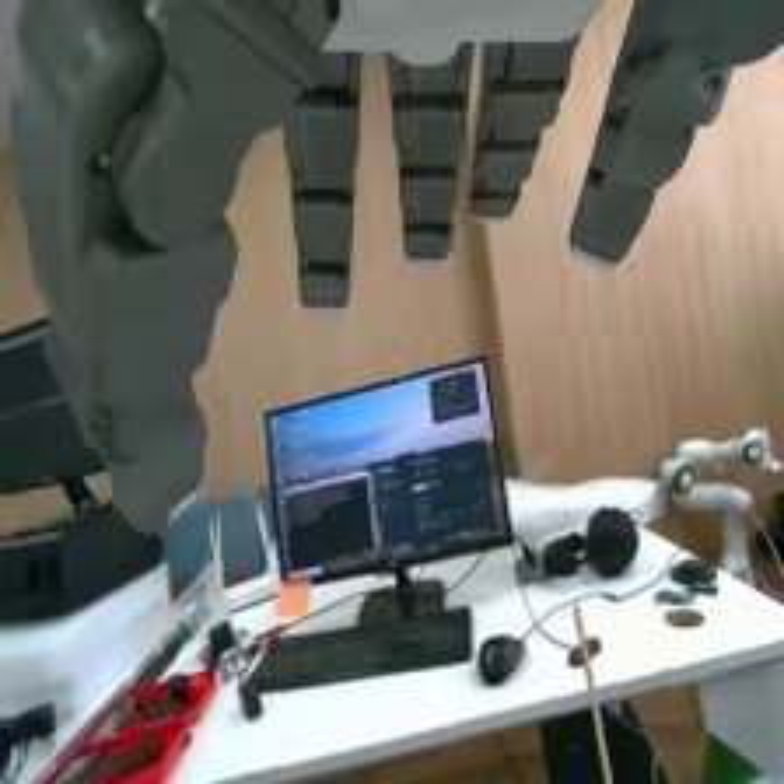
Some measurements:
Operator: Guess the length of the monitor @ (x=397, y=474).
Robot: 51.4 cm.
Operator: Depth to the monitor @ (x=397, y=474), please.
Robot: 108.2 cm.
